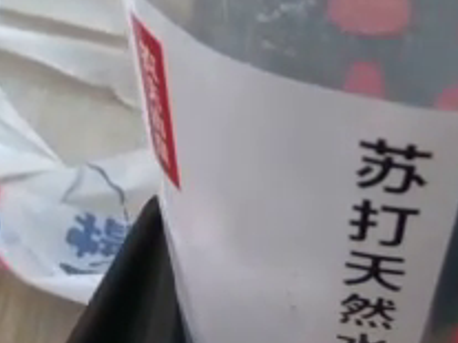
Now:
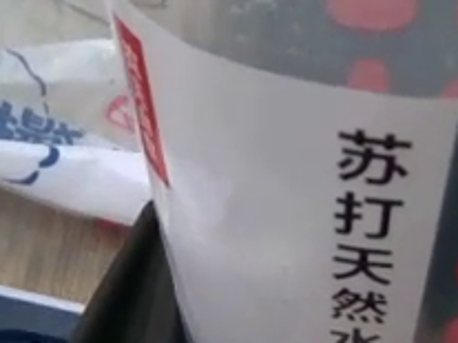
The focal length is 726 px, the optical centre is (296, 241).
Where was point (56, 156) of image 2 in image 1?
hidden
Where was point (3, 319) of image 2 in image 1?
out of view
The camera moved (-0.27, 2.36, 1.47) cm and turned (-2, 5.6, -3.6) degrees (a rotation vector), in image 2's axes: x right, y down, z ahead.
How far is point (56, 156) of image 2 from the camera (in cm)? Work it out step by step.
Match in image 1: hidden, so can't triangulate
Estimated depth ≈ 18.5 cm
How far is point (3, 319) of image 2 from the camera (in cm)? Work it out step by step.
Match in image 1: out of view, so can't triangulate
Estimated depth ≈ 16.6 cm
